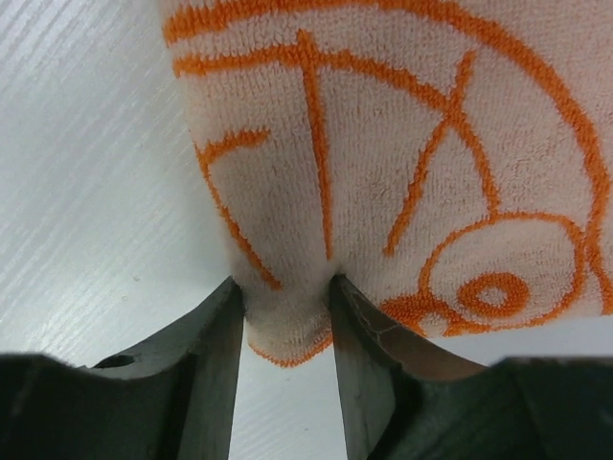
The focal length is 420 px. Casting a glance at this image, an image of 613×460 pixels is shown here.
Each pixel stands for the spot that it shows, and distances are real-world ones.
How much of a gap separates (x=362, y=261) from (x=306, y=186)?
3.3cm

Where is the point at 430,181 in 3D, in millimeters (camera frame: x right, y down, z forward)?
(36, -14, 123)

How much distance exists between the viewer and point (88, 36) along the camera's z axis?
10.2cm

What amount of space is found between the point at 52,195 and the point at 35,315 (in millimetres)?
53

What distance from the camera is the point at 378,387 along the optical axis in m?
0.066

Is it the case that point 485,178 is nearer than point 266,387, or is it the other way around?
point 485,178

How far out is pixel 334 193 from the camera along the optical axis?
123 millimetres

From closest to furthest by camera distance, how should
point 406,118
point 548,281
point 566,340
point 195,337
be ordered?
point 195,337
point 406,118
point 548,281
point 566,340

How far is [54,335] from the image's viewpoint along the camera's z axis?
0.153 metres

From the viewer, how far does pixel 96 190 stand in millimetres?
125

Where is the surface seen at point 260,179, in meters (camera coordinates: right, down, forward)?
(-0.013, -0.014, 0.119)

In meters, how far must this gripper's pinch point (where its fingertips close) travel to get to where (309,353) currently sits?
0.033

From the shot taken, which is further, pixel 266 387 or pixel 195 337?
pixel 266 387

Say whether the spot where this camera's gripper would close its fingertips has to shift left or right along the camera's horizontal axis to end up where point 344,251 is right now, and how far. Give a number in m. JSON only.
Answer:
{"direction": "right", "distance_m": 0.020}

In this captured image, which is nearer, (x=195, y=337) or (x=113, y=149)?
(x=195, y=337)

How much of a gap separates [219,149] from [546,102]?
9.0 cm

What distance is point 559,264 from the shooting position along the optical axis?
0.474 ft

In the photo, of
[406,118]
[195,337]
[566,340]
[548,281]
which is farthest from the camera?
[566,340]

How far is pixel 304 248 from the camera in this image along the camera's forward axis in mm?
130

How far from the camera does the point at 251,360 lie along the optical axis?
176mm

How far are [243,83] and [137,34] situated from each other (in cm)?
3.0

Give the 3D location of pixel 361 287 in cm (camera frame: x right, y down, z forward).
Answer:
(1.8, 1.9, 14.1)

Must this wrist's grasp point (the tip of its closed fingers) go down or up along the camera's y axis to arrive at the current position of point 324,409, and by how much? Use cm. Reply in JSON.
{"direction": "down", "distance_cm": 7.0}

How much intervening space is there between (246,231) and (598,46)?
0.106m

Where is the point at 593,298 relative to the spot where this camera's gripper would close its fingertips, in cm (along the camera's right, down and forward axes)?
(11.1, 0.7, 0.3)

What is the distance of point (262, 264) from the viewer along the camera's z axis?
5.22 inches
